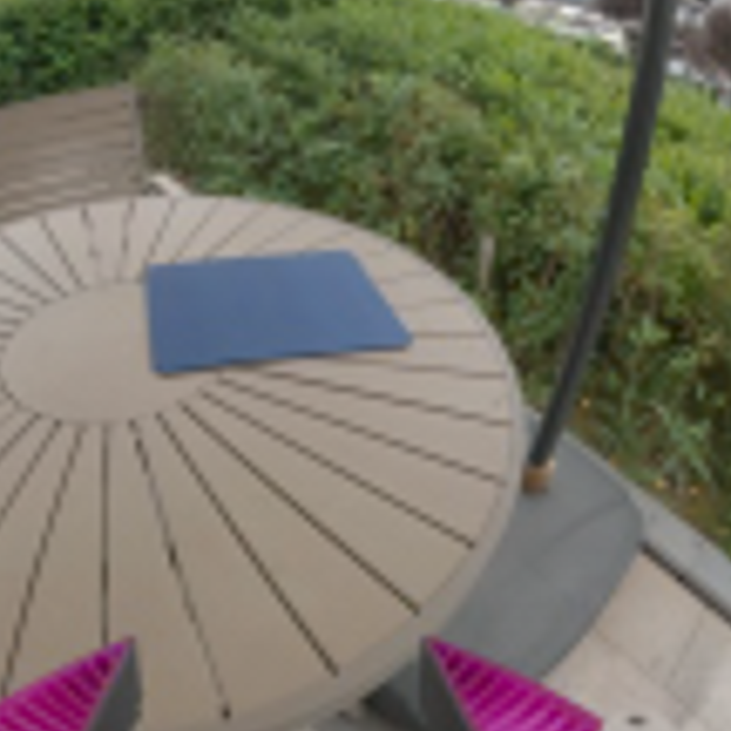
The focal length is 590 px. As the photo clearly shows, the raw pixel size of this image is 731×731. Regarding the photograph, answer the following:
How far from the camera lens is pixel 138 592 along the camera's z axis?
0.341 m

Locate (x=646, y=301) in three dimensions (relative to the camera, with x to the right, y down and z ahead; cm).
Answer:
(74.2, -18.1, 142.7)

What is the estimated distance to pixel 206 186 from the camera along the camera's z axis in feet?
8.675

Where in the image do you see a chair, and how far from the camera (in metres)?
(50, 145), 1.091 metres

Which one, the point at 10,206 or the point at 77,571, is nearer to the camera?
the point at 77,571

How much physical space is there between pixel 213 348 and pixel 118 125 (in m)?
0.902

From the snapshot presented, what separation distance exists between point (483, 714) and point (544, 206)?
1715 mm

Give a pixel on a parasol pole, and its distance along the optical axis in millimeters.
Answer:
[653, 43], 674 millimeters

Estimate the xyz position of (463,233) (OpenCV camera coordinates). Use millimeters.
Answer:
(334, -442, 1934)

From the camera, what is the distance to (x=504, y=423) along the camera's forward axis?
0.522 metres

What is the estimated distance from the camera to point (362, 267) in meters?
0.715

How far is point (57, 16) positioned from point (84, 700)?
3698 mm

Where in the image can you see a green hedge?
(714, 247)

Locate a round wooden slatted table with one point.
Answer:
(138, 517)

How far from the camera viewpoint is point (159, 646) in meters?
0.313

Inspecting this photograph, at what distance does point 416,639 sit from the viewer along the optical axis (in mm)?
349

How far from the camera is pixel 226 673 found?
307mm

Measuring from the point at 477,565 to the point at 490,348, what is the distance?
0.271 metres

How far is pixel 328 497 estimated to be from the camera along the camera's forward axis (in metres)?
0.428

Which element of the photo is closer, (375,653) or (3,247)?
(375,653)

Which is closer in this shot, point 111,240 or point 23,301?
point 23,301
